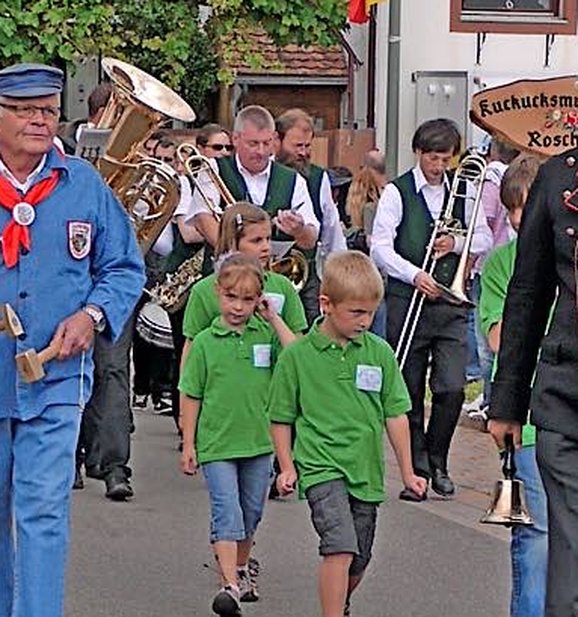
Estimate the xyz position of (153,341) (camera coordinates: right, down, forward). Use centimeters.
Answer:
(-79, 19, 1375)

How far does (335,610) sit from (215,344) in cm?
174

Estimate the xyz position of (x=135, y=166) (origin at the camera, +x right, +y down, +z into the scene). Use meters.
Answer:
(-0.78, -0.72, 11.90)

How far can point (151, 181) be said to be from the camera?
12.2 meters

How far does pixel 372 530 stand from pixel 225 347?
1464 mm

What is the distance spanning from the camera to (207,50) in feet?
88.5

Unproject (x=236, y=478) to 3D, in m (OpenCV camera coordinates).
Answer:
(-0.20, 0.66, 9.06)

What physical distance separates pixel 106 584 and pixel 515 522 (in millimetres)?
3211

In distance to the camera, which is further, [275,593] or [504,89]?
[504,89]

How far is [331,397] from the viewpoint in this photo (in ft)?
26.3

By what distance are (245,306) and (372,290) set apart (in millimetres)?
1286

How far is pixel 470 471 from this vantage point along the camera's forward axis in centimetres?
1348

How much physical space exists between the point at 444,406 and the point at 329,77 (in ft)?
62.6

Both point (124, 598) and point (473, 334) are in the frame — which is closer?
point (124, 598)

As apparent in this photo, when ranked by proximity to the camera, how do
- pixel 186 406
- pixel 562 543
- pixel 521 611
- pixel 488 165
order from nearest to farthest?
pixel 562 543
pixel 521 611
pixel 186 406
pixel 488 165

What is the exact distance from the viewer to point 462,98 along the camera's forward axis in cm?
2735

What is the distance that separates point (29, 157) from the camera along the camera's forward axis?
24.0ft

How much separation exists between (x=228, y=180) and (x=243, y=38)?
13.7 metres

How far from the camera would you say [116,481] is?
39.3 ft

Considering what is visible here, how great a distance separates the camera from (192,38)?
25.3 m

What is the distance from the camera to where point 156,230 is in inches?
491

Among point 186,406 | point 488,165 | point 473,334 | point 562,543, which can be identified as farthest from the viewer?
point 473,334

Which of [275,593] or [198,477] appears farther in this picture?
[198,477]
